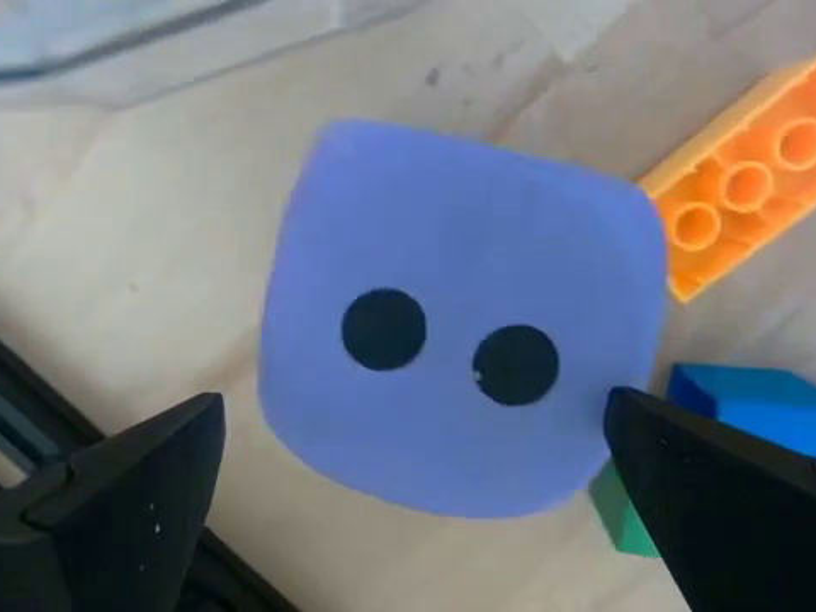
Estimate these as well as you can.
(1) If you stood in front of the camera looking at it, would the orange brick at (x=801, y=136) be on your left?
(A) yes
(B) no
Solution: (A) yes
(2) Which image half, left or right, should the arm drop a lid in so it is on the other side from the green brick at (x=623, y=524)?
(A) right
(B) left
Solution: (B) left
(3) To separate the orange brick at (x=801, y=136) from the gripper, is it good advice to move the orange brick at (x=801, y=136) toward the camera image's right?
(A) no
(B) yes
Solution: (B) yes
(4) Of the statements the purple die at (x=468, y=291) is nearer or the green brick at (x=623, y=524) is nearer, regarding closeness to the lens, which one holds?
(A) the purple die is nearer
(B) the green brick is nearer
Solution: (A) the purple die is nearer
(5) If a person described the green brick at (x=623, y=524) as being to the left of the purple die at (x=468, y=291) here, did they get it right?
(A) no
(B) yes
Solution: (A) no
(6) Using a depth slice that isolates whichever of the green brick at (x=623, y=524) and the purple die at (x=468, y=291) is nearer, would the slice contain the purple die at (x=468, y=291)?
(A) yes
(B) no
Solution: (A) yes
